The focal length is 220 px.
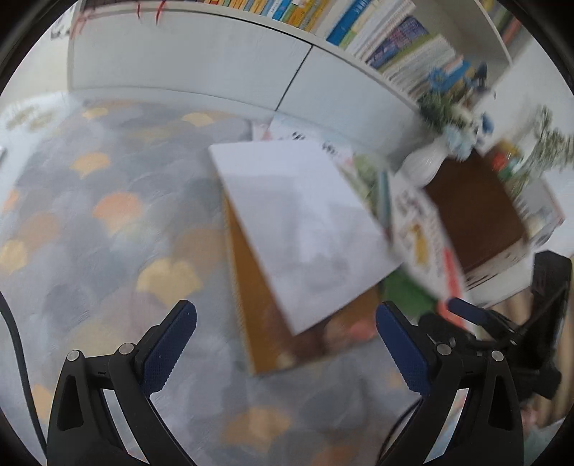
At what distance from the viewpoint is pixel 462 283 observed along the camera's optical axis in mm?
435

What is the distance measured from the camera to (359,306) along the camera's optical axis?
0.866 ft

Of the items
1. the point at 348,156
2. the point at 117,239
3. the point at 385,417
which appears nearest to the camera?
the point at 117,239

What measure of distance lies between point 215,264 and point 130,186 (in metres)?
0.14

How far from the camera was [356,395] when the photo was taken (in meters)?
0.20

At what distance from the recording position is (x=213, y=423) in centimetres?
13.7

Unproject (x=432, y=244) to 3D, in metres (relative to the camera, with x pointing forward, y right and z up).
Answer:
(0.412, 0.326, -0.011)

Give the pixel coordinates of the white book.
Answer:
[301,229]

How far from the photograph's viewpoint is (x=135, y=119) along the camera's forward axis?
0.819 feet

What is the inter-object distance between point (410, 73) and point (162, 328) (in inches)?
22.64

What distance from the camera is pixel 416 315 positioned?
0.31 meters

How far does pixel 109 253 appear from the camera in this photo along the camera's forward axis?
16.2 centimetres

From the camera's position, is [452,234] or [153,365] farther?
[452,234]

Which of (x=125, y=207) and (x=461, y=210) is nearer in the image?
(x=125, y=207)

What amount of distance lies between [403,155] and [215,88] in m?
0.49

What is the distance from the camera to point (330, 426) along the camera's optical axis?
0.17 meters

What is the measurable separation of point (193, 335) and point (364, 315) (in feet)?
0.67

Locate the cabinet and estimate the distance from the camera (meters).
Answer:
(215,68), 0.273 meters

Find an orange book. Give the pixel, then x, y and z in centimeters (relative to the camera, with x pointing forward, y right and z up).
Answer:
(258, 308), at (20.9, -2.6, -6.8)

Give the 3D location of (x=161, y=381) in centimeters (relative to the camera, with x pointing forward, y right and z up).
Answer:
(6.3, -4.8, -5.6)

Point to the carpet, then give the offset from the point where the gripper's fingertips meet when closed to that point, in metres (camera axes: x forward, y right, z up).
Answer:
(108, 222), offset (0.042, -0.180, 0.052)
